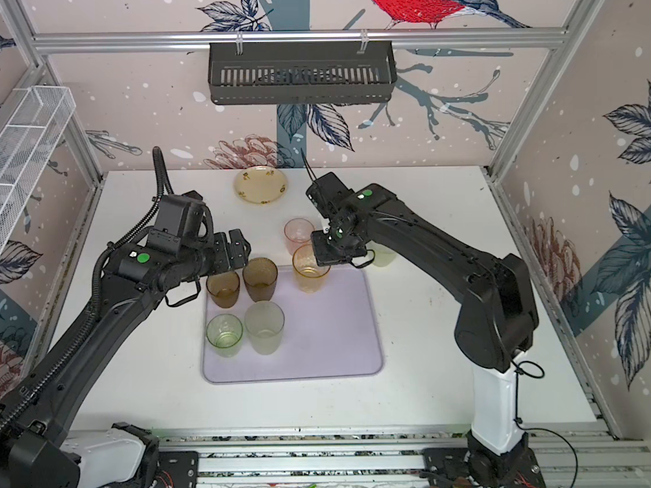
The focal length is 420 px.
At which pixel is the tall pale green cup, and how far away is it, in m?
(265, 328), 0.907 m
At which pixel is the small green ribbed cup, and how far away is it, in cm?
(224, 332), 90.5 cm
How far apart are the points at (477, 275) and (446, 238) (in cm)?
7.3
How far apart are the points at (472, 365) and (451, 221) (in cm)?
62.8
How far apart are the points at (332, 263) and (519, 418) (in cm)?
37.5
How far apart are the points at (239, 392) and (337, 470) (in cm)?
22.8
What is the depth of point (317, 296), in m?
0.963
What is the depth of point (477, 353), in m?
0.534
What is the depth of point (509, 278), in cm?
51.7
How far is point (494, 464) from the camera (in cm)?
64.6
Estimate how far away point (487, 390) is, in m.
0.583
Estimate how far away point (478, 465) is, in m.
0.648
